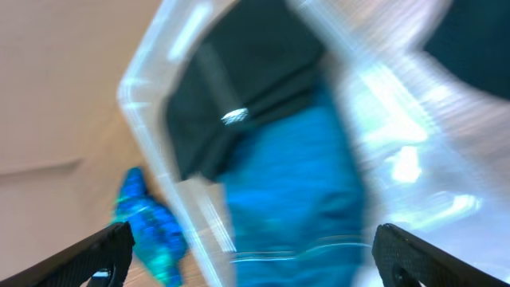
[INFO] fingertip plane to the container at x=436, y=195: 0.16 m.
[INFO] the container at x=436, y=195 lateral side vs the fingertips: Right.
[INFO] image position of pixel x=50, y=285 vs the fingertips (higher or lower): Lower.
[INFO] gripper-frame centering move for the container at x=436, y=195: Right: 0.20 m / down: 0.09 m.
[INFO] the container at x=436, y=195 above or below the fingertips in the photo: Above.
